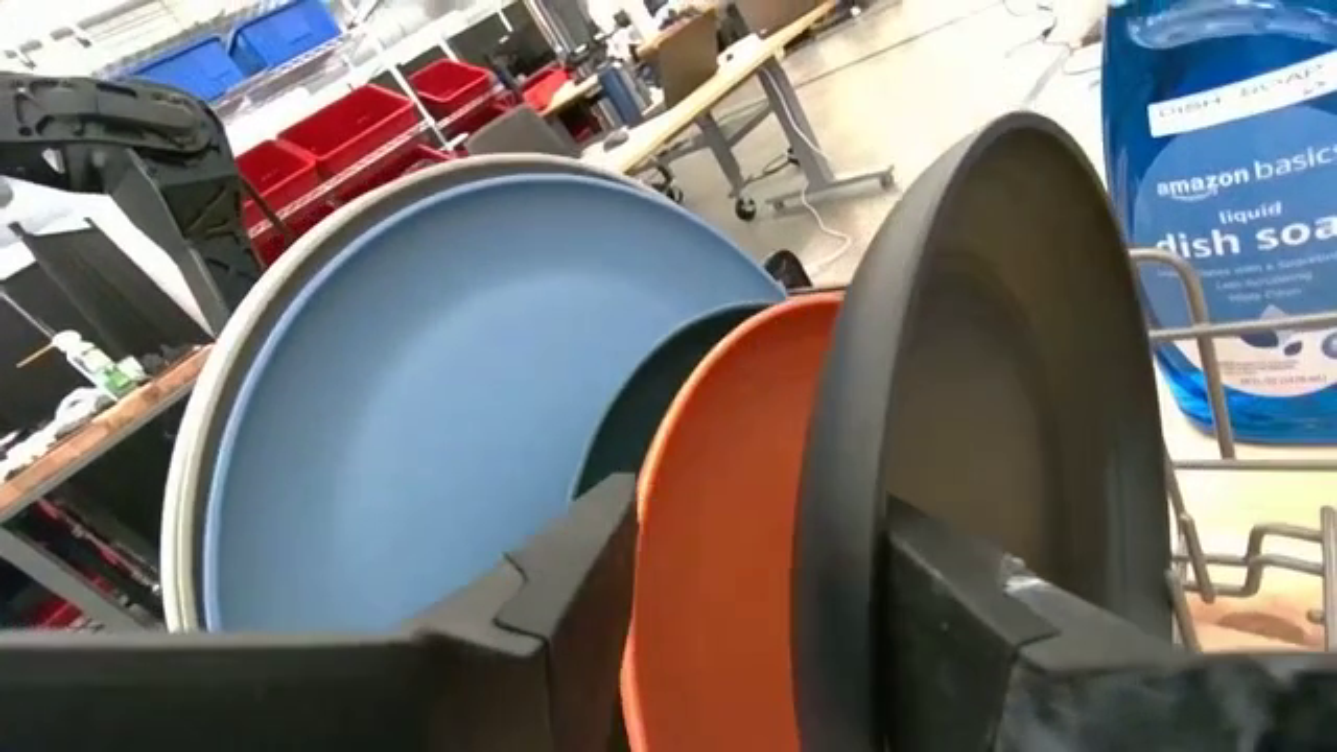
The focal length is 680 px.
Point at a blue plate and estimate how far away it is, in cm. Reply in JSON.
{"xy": [425, 383], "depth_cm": 22.9}
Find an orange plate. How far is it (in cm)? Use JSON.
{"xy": [707, 688], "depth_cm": 16.8}
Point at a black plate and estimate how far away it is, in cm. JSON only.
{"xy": [987, 418], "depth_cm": 16.3}
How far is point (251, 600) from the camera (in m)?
0.184
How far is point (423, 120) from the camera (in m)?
3.238
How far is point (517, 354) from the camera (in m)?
0.250
